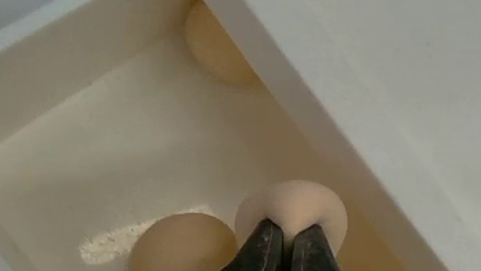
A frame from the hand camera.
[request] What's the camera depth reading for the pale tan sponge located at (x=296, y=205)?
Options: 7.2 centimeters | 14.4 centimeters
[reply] 14.4 centimeters
